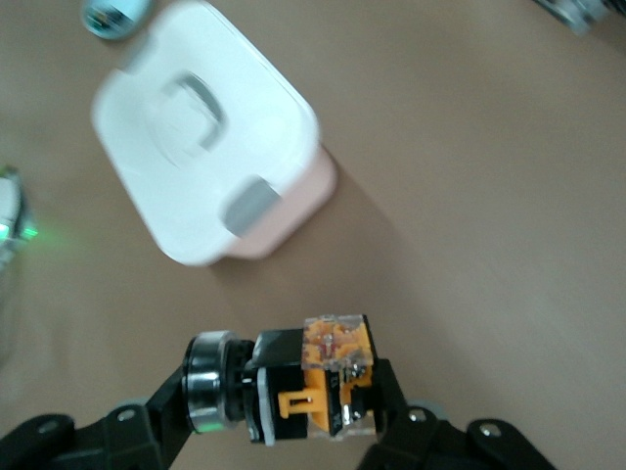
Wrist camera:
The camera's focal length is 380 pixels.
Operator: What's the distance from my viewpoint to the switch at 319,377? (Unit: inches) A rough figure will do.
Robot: 5 inches.
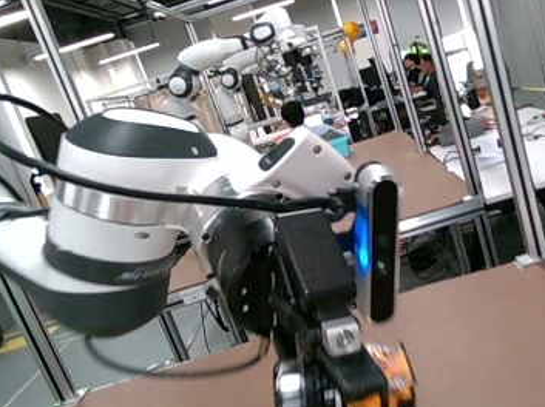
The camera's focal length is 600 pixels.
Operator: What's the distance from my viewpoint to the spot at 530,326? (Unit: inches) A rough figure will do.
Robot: 41 inches.
